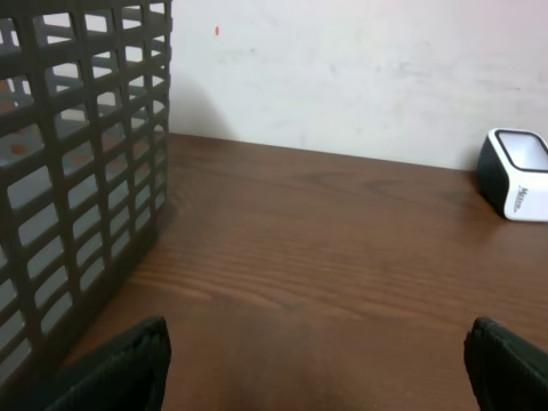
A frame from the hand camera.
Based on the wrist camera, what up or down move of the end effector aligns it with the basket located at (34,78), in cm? Moving 5.1 cm up aligns it.
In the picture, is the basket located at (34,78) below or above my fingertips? In the picture, the basket located at (34,78) is above the fingertips.
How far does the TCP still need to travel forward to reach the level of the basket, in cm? Estimated 10.5 cm.
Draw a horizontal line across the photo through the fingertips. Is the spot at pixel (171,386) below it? Yes.
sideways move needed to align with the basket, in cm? Approximately 12.8 cm left.
